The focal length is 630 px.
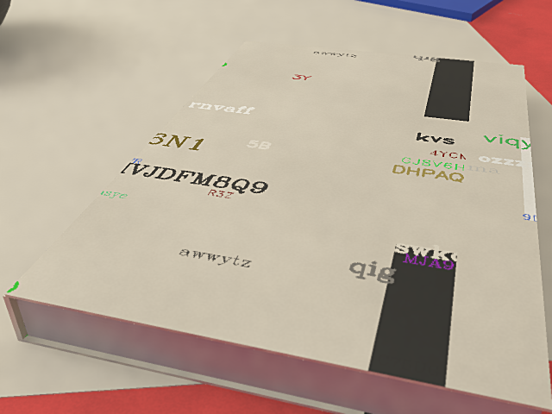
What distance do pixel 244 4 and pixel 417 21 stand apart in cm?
13.2

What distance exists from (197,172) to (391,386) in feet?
0.374

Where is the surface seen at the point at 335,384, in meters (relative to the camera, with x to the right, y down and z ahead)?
(0.016, 0.047, 0.168)

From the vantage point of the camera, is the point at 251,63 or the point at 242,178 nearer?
the point at 242,178

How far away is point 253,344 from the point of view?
6.54 inches

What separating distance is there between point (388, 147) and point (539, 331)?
105 millimetres

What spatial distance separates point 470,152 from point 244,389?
0.134 meters

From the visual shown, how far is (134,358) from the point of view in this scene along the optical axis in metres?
0.187

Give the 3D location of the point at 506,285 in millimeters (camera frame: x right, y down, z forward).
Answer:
(68, 23, 184)

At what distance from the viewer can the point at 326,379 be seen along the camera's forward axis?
0.168m

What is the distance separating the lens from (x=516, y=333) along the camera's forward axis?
0.168 meters

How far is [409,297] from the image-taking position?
181mm

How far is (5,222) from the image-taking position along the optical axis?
24.8 centimetres

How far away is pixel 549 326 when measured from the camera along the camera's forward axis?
0.647ft

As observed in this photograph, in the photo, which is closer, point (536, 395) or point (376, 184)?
point (536, 395)

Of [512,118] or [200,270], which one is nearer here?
[200,270]

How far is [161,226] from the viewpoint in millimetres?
211
